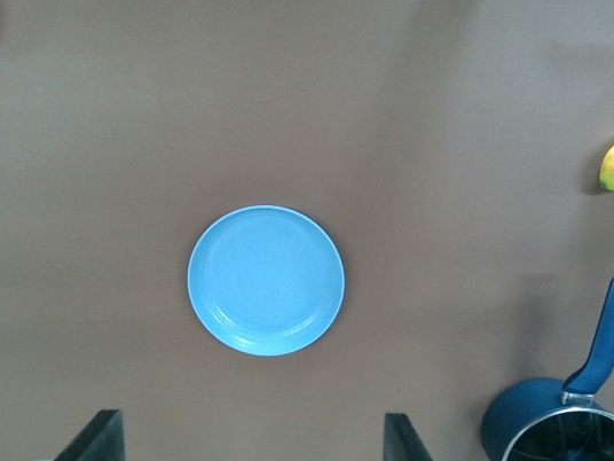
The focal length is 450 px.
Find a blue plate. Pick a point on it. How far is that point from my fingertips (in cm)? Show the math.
Where the fingertips would meet: at (257, 423), depth ≈ 16.4 cm
Blue plate: at (265, 271), depth ≈ 57.5 cm
Forward = object depth - fingertip depth = 57.5 - 16.4 = 41.1 cm
Right of the fingertips ≈ -1.7 cm
Down from the fingertips ≈ -4.8 cm
Total distance = sqrt(forward^2 + right^2 + down^2) = sqrt(41.1^2 + (-1.7)^2 + (-4.8)^2) = 41.4 cm
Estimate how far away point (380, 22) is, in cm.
50.0
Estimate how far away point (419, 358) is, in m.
0.602
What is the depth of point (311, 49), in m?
0.510
